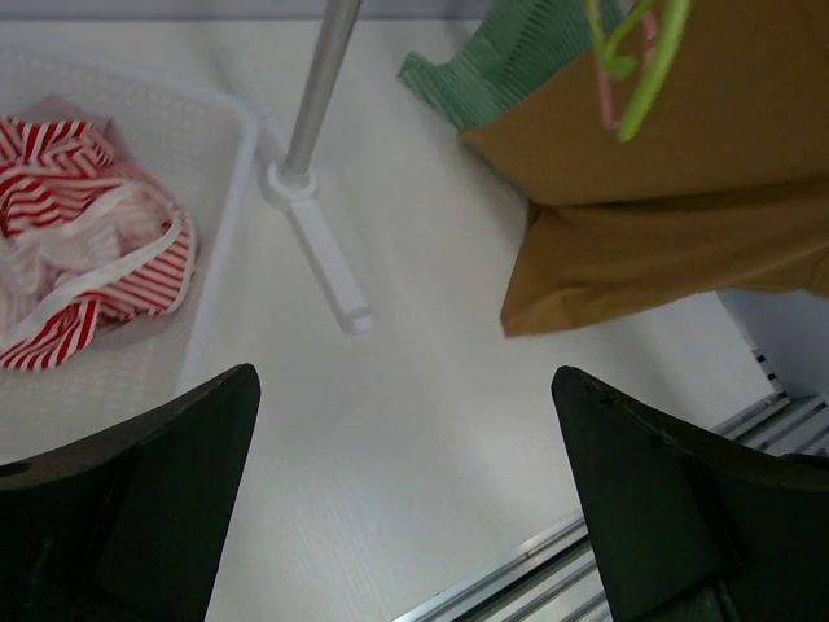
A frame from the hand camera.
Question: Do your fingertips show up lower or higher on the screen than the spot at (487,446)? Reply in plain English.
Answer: In the photo, the fingertips appear higher than the spot at (487,446).

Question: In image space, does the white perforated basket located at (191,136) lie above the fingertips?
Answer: Yes.

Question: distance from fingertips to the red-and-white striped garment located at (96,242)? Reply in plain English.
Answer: Roughly 32.6 centimeters.

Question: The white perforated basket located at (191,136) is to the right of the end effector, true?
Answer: no

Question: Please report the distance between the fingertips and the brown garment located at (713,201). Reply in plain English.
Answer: The brown garment located at (713,201) is 41.6 centimeters away.

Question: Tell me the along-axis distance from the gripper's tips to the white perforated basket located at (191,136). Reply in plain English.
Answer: 35.8 centimeters more.

